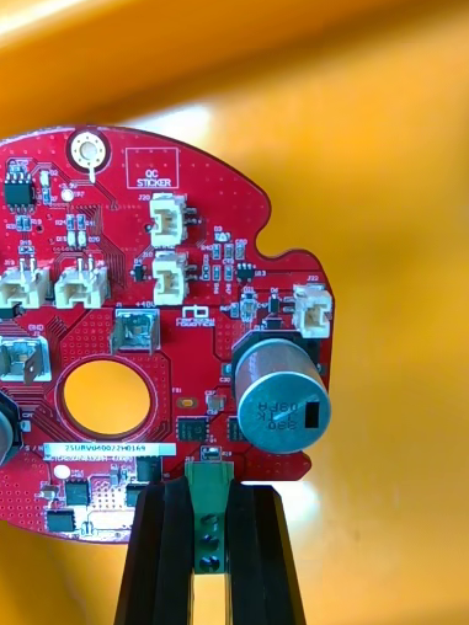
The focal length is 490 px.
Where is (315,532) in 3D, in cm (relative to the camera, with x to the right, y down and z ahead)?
(3.2, 8.6, 19.9)

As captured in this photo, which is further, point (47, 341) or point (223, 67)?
point (223, 67)

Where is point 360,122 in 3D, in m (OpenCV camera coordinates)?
(0.039, -0.059, 0.147)

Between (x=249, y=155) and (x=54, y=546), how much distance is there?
0.576ft

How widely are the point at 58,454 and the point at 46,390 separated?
1.6cm

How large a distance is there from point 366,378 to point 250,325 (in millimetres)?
86

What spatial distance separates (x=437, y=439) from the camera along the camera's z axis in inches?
7.24

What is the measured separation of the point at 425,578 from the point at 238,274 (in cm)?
17.1

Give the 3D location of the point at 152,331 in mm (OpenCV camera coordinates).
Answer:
(-18, 4, 103)

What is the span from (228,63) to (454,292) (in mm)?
104

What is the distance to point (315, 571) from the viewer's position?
8.10 inches

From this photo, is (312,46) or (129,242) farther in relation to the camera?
(312,46)

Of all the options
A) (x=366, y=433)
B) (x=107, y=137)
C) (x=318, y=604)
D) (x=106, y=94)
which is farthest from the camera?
(x=318, y=604)

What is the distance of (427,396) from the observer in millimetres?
178

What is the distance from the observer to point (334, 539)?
0.200 m

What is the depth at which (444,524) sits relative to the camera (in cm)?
19.6

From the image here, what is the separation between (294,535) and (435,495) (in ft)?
0.185

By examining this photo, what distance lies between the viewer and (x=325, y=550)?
0.202 meters

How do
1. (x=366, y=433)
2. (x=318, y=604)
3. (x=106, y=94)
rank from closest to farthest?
(x=106, y=94) < (x=366, y=433) < (x=318, y=604)

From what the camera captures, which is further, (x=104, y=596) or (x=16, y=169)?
(x=104, y=596)

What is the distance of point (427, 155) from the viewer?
0.492 ft

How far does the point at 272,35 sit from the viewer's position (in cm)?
12.6

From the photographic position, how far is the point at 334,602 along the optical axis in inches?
8.28
